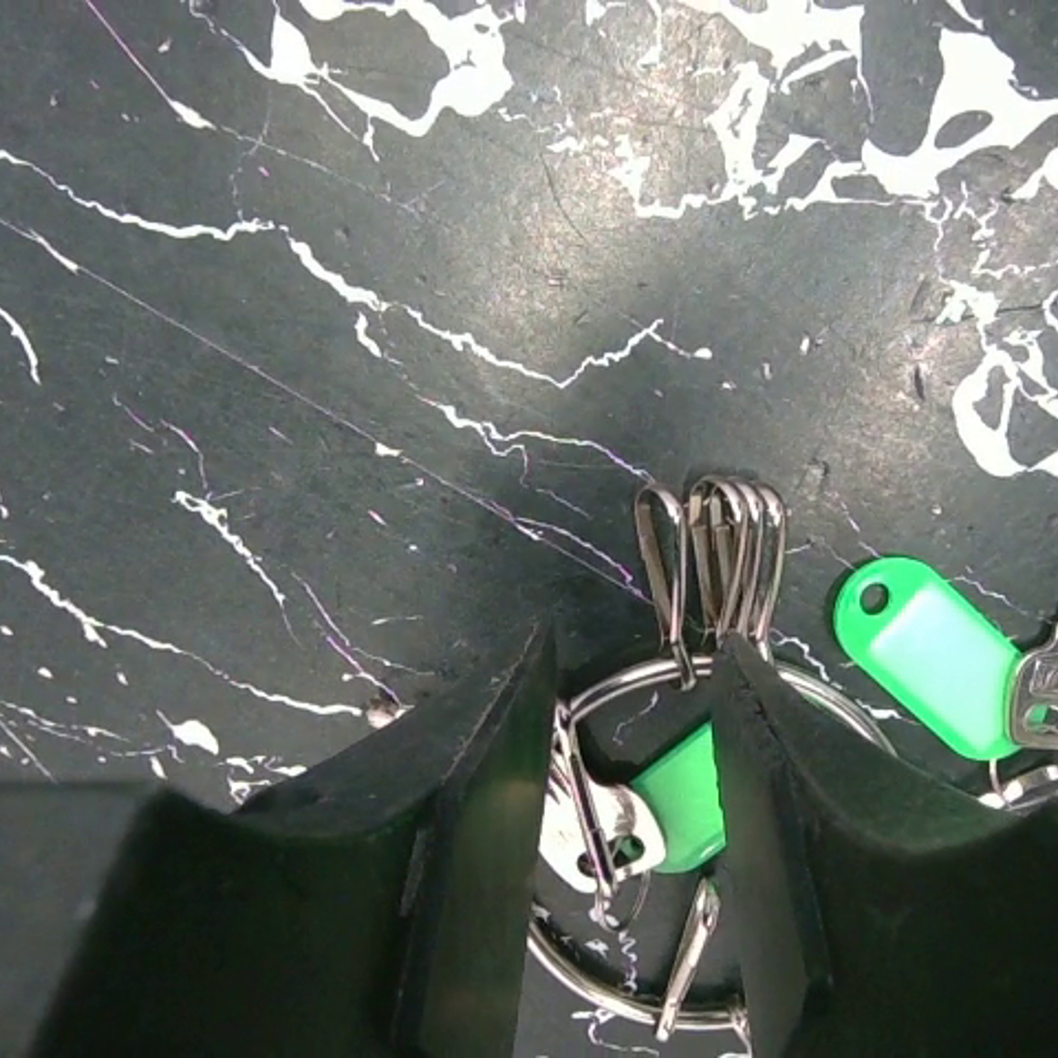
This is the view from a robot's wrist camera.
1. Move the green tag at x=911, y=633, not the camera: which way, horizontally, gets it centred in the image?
left
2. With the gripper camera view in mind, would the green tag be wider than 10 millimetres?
yes
